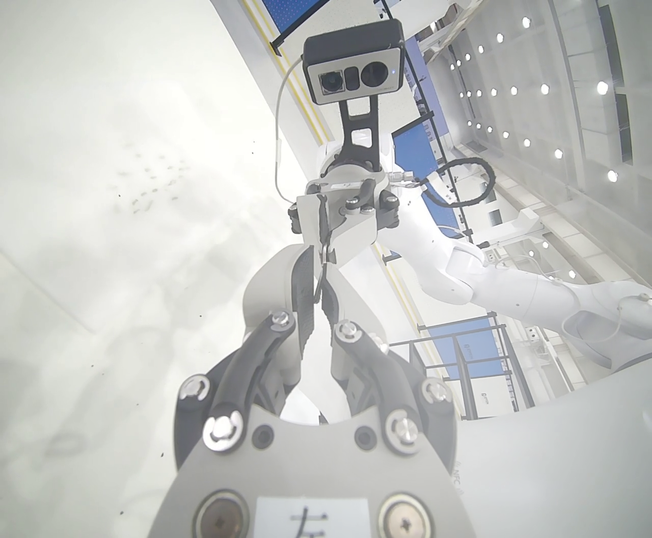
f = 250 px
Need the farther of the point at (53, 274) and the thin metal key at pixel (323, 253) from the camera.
The more distant is the point at (53, 274).
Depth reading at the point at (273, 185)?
I'd estimate 498 mm.
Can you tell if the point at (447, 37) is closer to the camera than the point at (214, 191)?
no
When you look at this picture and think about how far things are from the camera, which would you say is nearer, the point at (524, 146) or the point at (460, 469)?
The point at (460, 469), it seems.
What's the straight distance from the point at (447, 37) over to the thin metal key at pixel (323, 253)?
~8637 mm
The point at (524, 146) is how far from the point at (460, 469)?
Just about 7875 mm.
